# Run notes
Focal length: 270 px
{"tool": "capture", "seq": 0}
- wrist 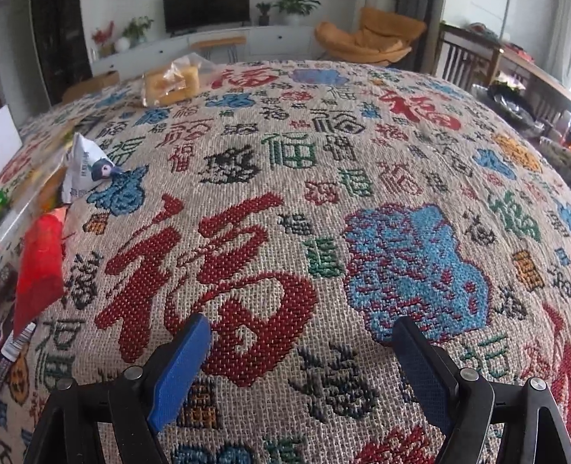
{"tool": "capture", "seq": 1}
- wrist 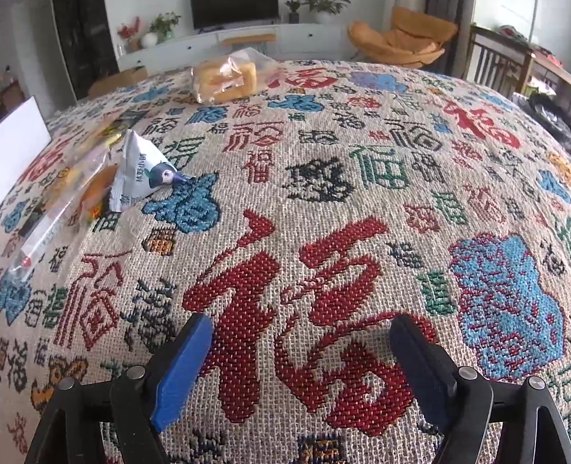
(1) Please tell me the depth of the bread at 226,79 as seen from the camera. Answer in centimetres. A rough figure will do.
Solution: 26 centimeters.
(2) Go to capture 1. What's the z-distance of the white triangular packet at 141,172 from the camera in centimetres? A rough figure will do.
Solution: The depth is 16 centimeters.
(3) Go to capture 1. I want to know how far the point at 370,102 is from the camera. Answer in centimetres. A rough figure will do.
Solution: 28 centimeters, roughly.
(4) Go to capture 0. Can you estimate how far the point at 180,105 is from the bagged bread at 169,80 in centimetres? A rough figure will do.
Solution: Looks like 4 centimeters.
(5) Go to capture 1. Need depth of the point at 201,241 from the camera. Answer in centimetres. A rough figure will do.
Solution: Somewhere near 15 centimeters.
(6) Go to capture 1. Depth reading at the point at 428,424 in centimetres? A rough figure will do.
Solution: I'd estimate 8 centimeters.
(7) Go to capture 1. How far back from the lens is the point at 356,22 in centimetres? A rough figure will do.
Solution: Close to 145 centimeters.
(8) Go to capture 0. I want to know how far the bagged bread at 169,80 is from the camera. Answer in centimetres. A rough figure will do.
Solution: 27 centimeters or so.
